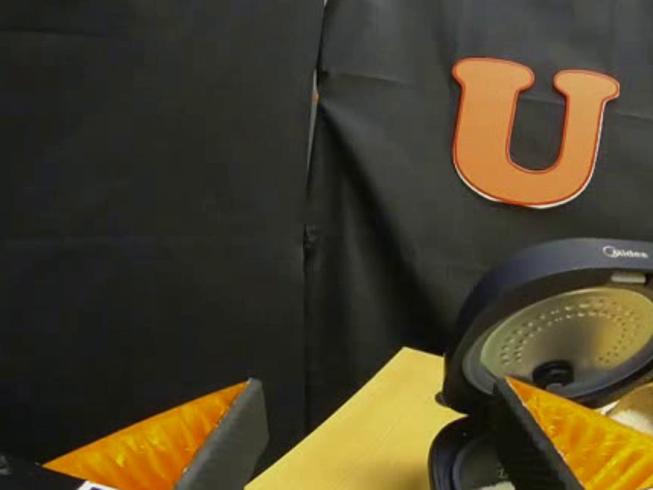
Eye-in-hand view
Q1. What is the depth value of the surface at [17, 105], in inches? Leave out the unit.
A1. 21.2

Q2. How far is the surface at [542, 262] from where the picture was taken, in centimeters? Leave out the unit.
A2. 31.2

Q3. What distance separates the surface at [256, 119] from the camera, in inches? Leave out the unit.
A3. 32.8

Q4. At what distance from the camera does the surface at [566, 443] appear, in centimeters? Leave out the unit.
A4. 10.4

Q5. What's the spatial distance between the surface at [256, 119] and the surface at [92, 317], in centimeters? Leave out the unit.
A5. 47.8

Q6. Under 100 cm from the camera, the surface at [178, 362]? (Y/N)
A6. Y

